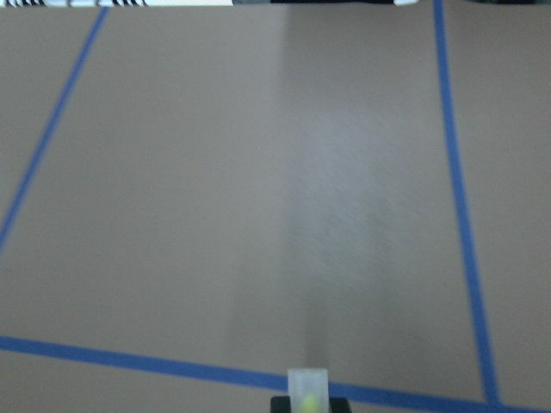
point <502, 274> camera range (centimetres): 28.4
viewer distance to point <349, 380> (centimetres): 26.2
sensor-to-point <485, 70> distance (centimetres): 37.2
